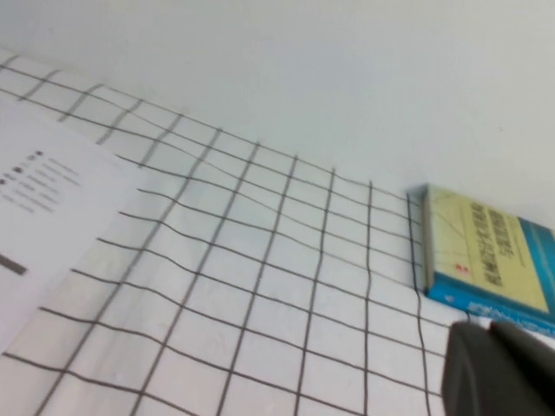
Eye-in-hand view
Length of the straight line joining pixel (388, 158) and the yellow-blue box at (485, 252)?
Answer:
15.3 cm
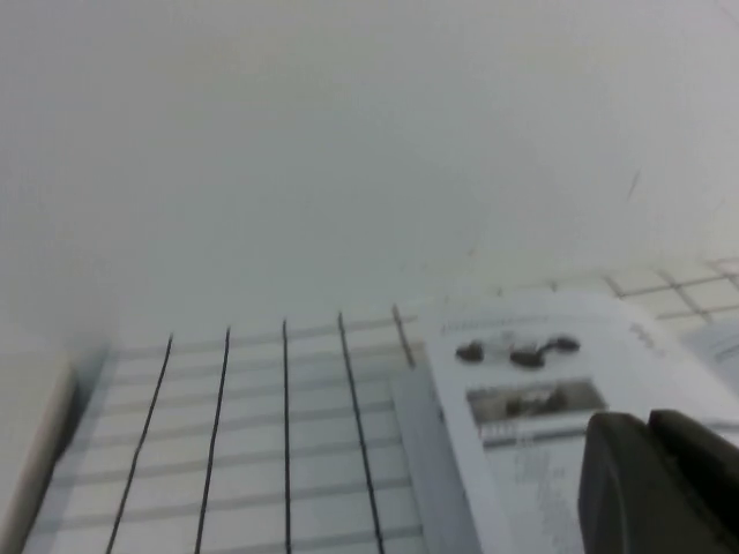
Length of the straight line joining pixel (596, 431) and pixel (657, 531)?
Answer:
3.2 cm
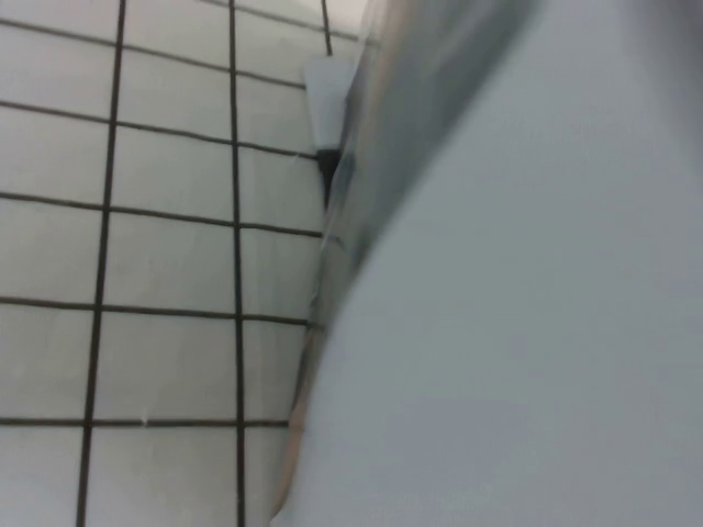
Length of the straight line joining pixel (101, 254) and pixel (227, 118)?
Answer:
9.7 cm
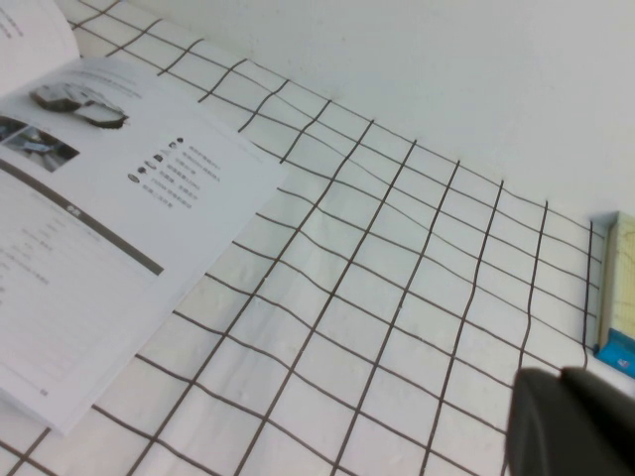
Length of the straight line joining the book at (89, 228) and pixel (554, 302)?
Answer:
36.7 cm
